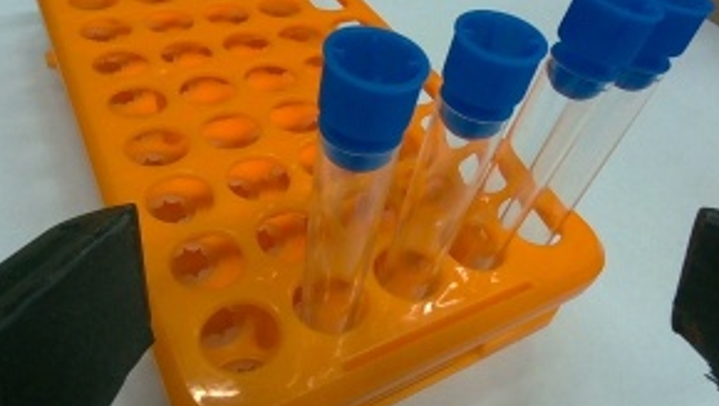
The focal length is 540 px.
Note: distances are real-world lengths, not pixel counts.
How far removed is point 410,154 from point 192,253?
74mm

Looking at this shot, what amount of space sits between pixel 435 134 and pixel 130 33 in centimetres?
14.5

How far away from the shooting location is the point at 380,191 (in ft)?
0.314

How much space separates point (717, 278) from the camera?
7.8 centimetres

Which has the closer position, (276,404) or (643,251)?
(276,404)

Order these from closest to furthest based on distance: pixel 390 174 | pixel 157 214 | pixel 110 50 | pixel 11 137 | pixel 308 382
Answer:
pixel 390 174, pixel 308 382, pixel 157 214, pixel 110 50, pixel 11 137

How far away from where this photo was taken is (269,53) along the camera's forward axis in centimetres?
19.8

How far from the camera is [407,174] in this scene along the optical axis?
0.165 m

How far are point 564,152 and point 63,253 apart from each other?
102mm

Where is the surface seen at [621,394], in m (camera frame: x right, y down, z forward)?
(0.087, 0.064, 0.178)

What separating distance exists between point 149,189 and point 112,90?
4.7cm

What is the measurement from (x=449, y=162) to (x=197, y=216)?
0.073 meters

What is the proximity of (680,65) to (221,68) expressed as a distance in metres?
0.303

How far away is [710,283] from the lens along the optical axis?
3.12 inches

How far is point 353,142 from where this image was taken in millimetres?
83

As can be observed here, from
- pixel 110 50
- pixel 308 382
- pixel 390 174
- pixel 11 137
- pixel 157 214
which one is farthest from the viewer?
pixel 11 137

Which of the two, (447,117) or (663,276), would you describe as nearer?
(447,117)

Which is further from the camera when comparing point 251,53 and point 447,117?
point 251,53

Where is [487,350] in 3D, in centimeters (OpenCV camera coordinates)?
(3.8, 4.4, 16.1)

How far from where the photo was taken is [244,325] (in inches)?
5.02

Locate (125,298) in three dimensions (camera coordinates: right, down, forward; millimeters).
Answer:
(-34, 14, 77)

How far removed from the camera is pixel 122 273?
0.076 meters

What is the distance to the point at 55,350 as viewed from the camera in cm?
6.2
